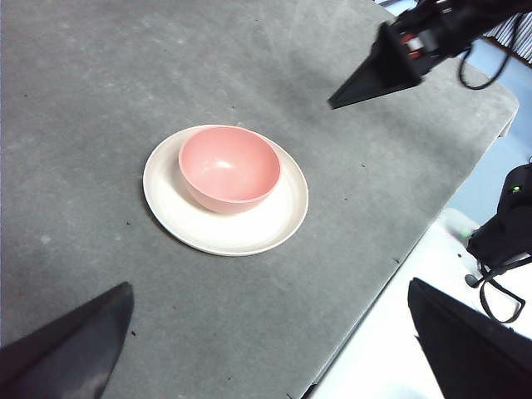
> To get to the bowl at 229,166, does the plate at 250,237 need to travel up or down in the frame?
Up.
> left or right: gripper position relative to the plate at 250,237 in the image?
Right.
> Which sideways direction is toward the bowl at 229,166 for the gripper, left or right?
Left.
